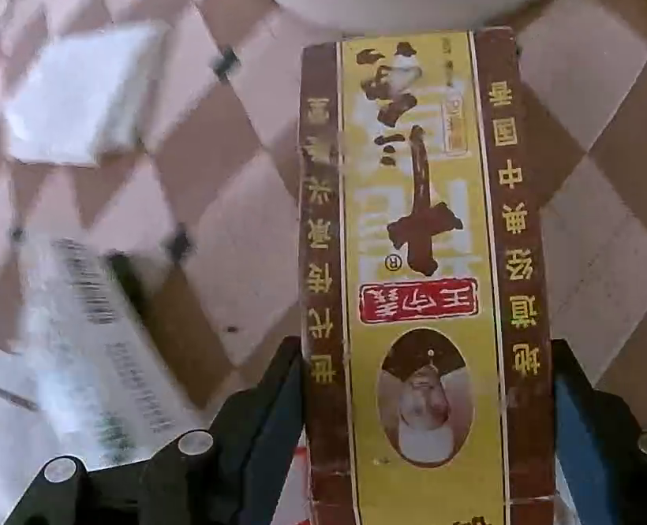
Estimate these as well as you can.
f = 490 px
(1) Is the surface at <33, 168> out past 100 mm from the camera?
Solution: yes
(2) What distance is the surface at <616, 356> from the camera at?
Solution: 13.1 cm
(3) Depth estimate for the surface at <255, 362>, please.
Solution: 16.6 cm
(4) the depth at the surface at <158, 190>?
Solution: 19.0 cm
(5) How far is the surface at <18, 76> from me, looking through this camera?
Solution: 22.7 cm
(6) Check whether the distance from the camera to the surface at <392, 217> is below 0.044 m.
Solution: no
